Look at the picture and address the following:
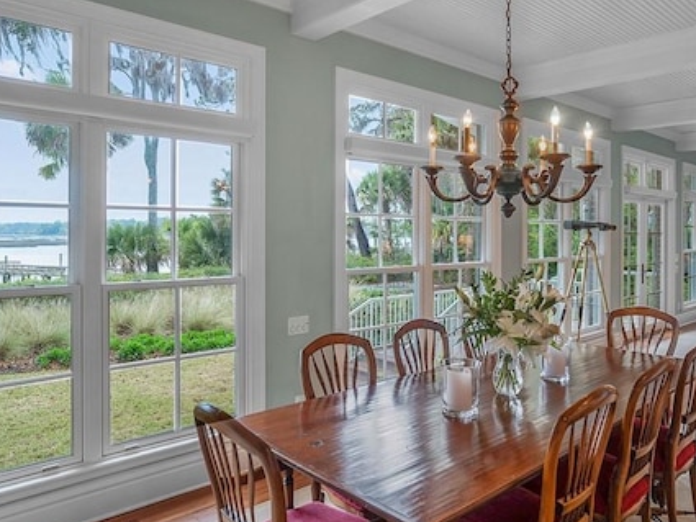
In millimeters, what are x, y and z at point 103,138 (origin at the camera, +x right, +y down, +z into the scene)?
(-1285, -653, 2896)

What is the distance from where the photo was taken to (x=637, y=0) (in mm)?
3370

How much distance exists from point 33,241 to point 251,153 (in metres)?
1.27

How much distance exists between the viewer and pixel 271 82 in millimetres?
3415

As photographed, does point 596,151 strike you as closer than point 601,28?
No

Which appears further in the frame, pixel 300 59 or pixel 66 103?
pixel 300 59

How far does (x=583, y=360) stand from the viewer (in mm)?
3085

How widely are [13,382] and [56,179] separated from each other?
3.36 ft

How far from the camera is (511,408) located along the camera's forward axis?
223 centimetres

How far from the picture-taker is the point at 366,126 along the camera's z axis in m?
4.01

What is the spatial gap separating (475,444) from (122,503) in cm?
209

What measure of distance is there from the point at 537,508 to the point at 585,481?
265 millimetres

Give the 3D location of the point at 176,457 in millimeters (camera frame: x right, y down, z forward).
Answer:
(-982, 1130, 3163)

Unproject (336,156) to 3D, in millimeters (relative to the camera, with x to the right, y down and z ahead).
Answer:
(-74, -741, 3753)

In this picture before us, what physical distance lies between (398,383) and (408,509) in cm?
121

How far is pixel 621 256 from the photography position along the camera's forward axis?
671 centimetres

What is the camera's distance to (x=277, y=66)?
3447 mm

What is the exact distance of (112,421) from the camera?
3.00m

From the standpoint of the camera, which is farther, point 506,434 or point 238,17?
point 238,17

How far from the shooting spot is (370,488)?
1566 mm

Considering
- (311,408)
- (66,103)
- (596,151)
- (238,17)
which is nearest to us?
(311,408)

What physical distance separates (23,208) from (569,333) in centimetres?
544

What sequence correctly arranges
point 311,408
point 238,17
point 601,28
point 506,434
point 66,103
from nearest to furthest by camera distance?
point 506,434
point 311,408
point 66,103
point 238,17
point 601,28
